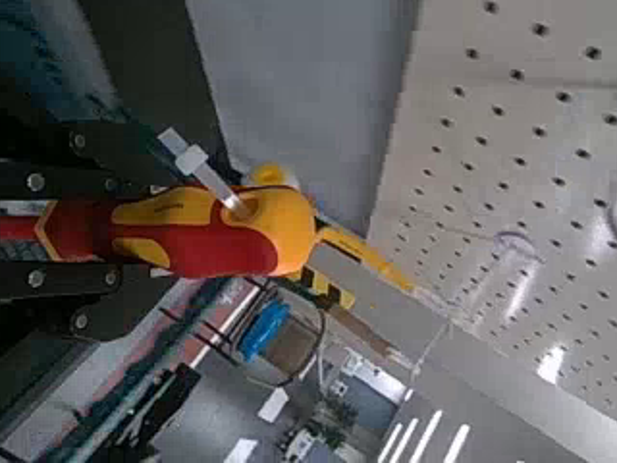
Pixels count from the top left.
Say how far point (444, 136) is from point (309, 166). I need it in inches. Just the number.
9.4
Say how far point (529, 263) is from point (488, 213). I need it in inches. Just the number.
2.4
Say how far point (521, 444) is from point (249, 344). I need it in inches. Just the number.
63.6
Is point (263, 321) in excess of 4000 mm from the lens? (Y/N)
N.
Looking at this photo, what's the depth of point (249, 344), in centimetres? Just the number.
218.0
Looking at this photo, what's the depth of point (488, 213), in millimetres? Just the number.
331
